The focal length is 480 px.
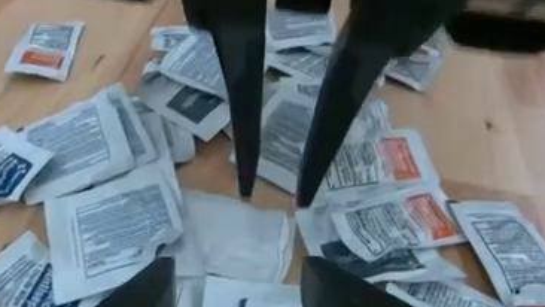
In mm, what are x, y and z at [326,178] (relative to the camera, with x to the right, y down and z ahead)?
(23, 11, 218)

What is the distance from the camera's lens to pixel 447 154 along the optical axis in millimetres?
253

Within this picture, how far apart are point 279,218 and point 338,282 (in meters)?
0.11

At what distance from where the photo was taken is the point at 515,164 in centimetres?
25.4

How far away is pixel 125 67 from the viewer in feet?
0.88

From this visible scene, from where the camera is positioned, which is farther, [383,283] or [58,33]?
[58,33]

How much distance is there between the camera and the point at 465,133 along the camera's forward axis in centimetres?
26.7

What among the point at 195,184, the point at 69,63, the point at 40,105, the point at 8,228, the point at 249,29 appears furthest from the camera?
the point at 69,63

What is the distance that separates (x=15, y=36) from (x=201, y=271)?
0.20 metres

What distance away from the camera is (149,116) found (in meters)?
0.22

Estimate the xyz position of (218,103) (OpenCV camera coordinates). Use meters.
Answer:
(-0.028, -0.025, 0.241)

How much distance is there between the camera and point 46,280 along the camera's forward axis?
15.6cm

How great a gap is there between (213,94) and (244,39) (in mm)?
91

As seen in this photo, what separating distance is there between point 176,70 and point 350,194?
0.352 feet

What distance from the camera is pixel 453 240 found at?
206 millimetres

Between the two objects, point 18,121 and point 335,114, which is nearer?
point 335,114

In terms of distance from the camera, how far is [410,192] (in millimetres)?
222

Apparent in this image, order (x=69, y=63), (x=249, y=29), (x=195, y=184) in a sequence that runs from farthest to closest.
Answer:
(x=69, y=63) > (x=195, y=184) > (x=249, y=29)

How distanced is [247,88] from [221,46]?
0.02m

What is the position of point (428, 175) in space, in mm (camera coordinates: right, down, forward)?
(70, 10, 234)

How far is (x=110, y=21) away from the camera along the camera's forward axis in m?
0.30

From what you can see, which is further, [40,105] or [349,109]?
[40,105]

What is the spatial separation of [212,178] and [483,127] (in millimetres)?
151
